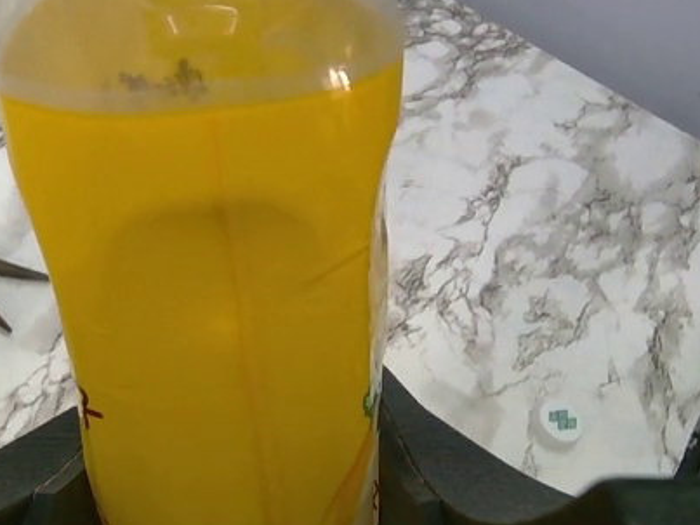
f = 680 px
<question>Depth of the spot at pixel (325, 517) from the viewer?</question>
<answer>I'd say 8.1 cm.</answer>
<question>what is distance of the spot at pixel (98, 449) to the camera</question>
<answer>I'd say 7.5 cm.</answer>
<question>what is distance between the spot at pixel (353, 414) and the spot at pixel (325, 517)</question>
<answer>Roughly 1.5 cm in a straight line.</answer>
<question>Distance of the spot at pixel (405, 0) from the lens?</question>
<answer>About 68.4 cm from the camera.</answer>
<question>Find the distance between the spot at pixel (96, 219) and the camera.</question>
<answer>Approximately 5.9 cm.</answer>
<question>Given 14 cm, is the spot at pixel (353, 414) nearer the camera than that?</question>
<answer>Yes</answer>
